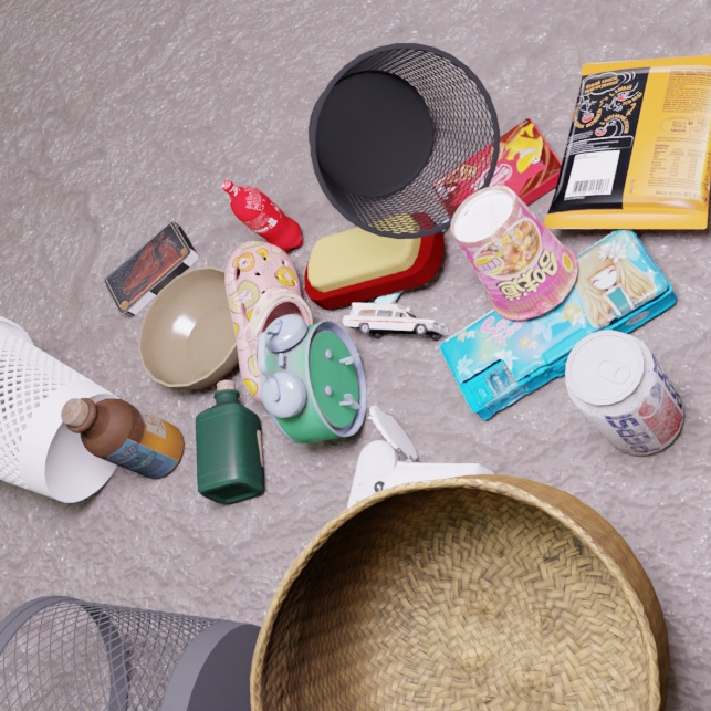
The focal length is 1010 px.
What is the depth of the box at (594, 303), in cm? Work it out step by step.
Opposite edges: (458, 383), (655, 261)
Real size across the line of sight: about 23.1 cm
Size in the image = sqrt((655 - 458)^2 + (383 - 261)^2) = 232 px
Distance = focal length * real size / size in the image = 1010 * 23.1 / 232 = 100.6 cm
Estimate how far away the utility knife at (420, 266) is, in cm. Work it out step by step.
Opposite edges: (443, 233), (402, 292)
Real size across the line of sight: about 8.1 cm
Size in the image = sqrt((443 - 402)^2 + (292 - 233)^2) = 72 px
Distance = focal length * real size / size in the image = 1010 * 8.1 / 72 = 113.6 cm
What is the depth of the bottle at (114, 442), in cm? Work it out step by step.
Opposite edges: (63, 406), (178, 463)
Real size across the line of sight: about 14.3 cm
Size in the image = sqrt((178 - 63)^2 + (463 - 406)^2) = 128 px
Distance = focal length * real size / size in the image = 1010 * 14.3 / 128 = 112.8 cm
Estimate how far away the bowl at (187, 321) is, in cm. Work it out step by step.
Opposite edges: (190, 269), (190, 390)
Real size across the line of sight: about 14.4 cm
Size in the image = 390 - 269 = 121 px
Distance = focal length * real size / size in the image = 1010 * 14.4 / 121 = 120.2 cm
